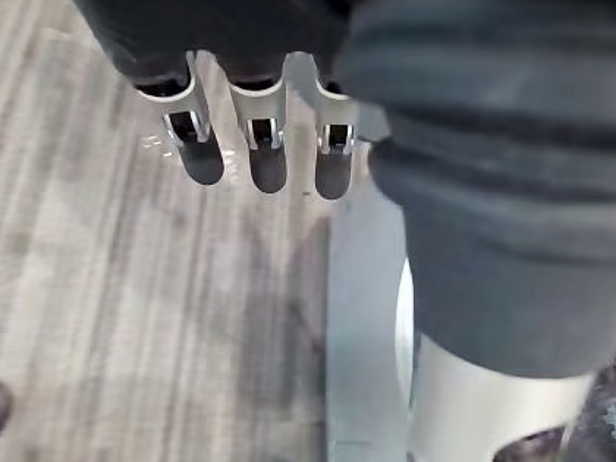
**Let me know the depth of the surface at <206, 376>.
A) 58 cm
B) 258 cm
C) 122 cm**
A) 58 cm

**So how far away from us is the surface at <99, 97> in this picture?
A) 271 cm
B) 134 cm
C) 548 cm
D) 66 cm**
D) 66 cm

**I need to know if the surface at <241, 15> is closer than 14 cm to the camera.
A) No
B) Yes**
B) Yes

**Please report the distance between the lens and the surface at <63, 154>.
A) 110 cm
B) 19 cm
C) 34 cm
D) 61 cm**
D) 61 cm

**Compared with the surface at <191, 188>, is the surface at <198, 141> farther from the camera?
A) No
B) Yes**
A) No

